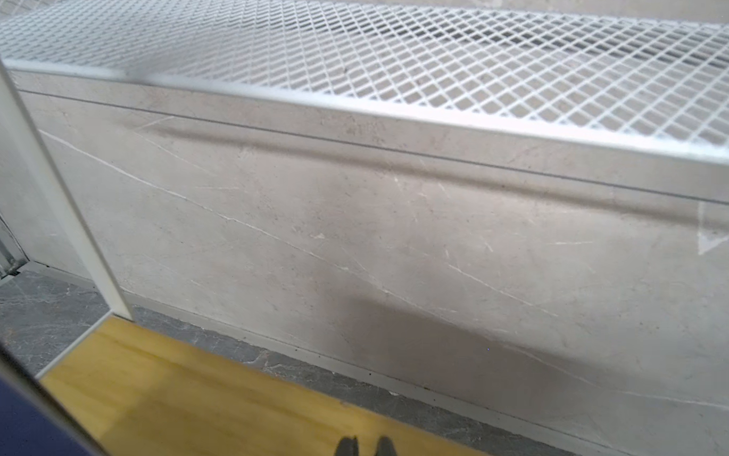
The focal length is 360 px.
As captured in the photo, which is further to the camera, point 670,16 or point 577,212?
point 577,212

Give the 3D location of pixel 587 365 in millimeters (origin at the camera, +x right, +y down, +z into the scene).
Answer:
(180, 104, 280)

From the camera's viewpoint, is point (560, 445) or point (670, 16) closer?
point (670, 16)

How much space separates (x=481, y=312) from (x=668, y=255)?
5.01 inches

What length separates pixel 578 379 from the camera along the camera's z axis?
29.1 cm

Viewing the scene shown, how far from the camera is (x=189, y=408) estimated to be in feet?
0.390

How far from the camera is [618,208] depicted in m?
0.214

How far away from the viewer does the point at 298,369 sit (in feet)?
1.207

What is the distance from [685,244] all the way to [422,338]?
0.654 ft

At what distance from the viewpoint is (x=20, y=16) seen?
0.688 feet

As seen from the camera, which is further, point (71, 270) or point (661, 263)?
point (71, 270)

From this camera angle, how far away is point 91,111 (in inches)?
12.62

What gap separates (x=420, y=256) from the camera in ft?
0.927

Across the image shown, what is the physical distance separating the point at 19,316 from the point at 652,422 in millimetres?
659

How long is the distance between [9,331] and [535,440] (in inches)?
22.28

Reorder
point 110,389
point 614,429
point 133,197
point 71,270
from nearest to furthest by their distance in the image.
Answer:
point 110,389, point 614,429, point 133,197, point 71,270

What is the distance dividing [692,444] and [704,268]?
0.171 m

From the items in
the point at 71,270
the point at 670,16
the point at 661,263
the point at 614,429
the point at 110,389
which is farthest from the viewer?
the point at 71,270

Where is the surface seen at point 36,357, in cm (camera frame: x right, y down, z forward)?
(-34.7, 12.8, 37.6)

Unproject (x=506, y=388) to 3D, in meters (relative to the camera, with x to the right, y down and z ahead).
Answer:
(0.130, 0.138, 0.319)

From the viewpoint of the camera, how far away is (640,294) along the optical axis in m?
0.236

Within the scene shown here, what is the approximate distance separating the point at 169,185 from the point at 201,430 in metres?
0.272

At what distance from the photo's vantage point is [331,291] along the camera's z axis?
33.4 cm
